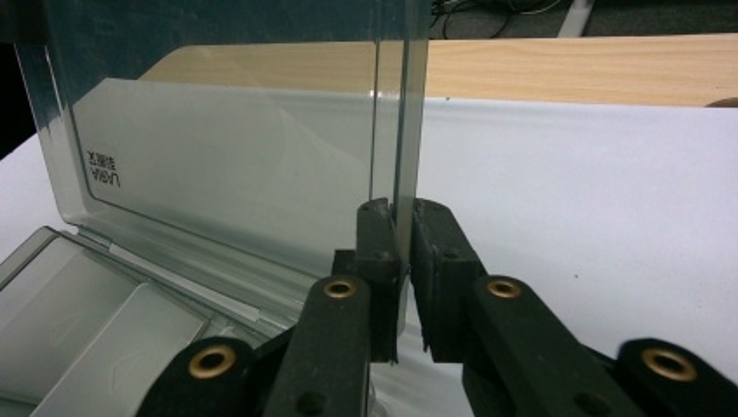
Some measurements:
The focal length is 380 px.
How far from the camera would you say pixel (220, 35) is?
I'd estimate 143 millimeters.
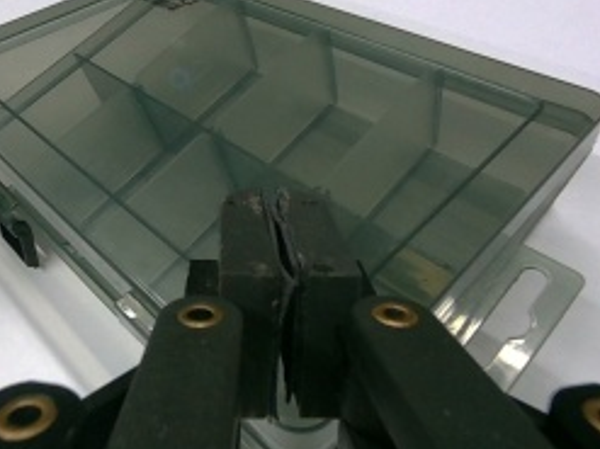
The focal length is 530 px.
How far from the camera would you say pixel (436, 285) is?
I'd estimate 140 millimeters.
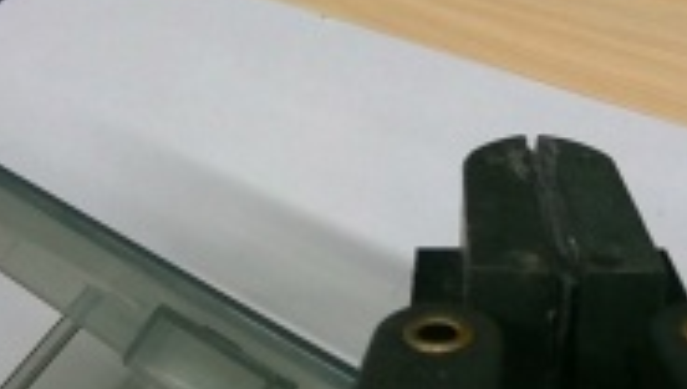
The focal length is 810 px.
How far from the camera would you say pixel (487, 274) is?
I'd estimate 81 millimeters.
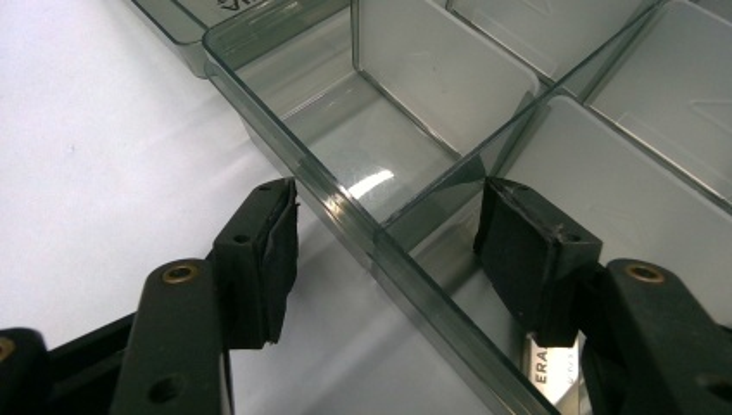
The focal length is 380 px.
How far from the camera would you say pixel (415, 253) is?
I'd estimate 107 millimeters.
